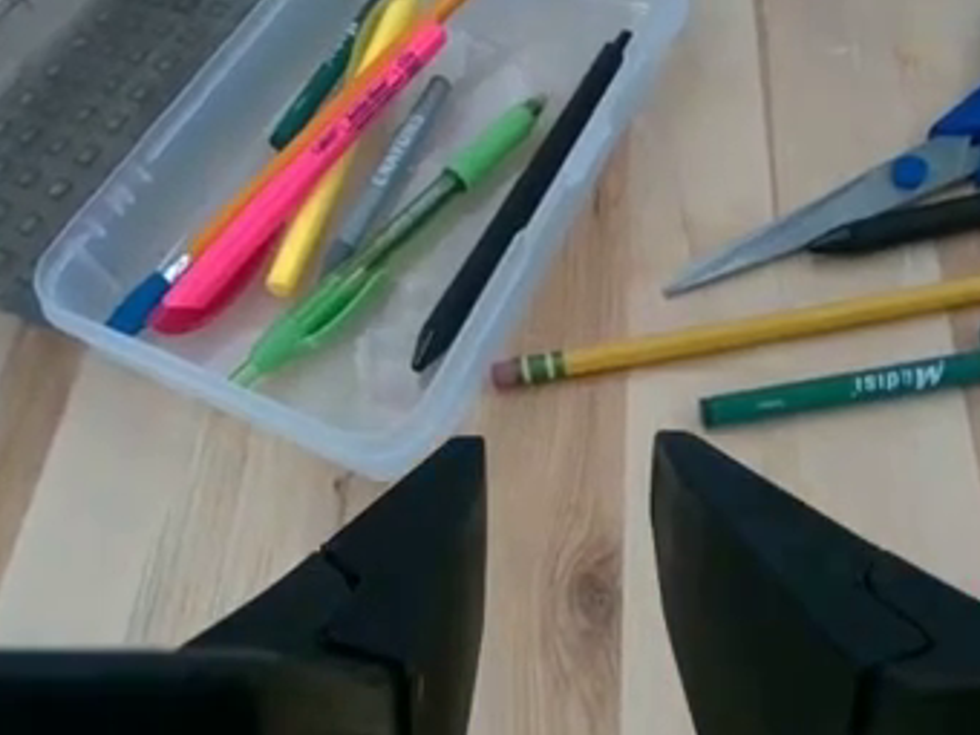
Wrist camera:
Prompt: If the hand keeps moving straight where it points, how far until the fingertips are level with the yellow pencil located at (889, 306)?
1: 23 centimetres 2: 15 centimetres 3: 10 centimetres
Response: 2: 15 centimetres

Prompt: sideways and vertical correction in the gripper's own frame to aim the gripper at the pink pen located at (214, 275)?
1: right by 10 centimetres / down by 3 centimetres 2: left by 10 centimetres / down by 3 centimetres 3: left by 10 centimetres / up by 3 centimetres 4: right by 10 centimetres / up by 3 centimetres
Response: 2: left by 10 centimetres / down by 3 centimetres

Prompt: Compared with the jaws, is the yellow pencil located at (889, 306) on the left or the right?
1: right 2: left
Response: 1: right

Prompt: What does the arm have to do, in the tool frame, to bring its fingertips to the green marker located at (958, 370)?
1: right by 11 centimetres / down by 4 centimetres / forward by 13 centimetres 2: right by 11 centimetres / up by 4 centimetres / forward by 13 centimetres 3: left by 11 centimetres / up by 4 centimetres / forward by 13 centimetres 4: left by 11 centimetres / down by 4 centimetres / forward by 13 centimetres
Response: 1: right by 11 centimetres / down by 4 centimetres / forward by 13 centimetres

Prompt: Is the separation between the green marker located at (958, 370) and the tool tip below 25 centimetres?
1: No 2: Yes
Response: 2: Yes

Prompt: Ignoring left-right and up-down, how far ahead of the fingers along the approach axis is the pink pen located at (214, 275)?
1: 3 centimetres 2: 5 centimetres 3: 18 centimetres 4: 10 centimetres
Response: 3: 18 centimetres

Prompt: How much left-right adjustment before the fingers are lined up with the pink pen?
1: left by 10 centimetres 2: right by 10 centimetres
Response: 1: left by 10 centimetres

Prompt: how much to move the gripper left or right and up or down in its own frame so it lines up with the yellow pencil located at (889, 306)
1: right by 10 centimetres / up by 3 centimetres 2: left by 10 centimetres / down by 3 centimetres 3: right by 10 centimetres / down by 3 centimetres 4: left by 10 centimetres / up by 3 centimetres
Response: 3: right by 10 centimetres / down by 3 centimetres

